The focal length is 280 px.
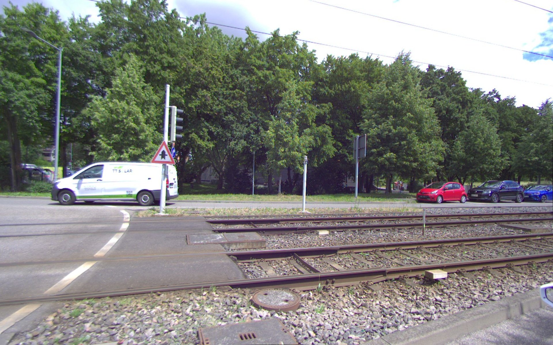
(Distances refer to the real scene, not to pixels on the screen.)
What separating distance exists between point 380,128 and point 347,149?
712 centimetres

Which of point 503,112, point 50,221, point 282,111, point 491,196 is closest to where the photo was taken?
point 50,221

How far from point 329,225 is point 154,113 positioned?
1650cm

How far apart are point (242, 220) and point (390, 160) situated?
15632 millimetres

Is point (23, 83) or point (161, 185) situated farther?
point (23, 83)

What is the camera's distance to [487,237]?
7.59m

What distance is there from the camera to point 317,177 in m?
30.1

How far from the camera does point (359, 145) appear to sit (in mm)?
18819

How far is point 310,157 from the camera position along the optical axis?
2585cm

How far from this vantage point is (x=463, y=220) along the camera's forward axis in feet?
33.2

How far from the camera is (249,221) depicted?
888 centimetres

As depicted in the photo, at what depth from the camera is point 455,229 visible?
8733 millimetres

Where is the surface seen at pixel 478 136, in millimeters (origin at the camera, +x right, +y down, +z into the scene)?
(17498, -3184, 24822)

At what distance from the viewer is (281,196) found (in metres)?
16.7

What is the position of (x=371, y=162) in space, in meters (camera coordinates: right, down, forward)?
(7.30, -0.90, 22.20)

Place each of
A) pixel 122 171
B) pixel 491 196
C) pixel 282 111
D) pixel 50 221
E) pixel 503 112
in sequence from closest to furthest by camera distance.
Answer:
pixel 50 221
pixel 122 171
pixel 282 111
pixel 491 196
pixel 503 112

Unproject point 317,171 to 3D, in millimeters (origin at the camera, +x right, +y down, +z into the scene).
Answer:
(4242, -362, 30684)

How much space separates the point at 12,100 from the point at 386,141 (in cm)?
2593

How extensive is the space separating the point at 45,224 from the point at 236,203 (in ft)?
24.3

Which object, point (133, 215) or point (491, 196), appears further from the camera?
point (491, 196)

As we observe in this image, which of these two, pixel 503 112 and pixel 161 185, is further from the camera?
pixel 503 112

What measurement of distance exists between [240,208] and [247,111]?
606 inches

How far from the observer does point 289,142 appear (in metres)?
19.0
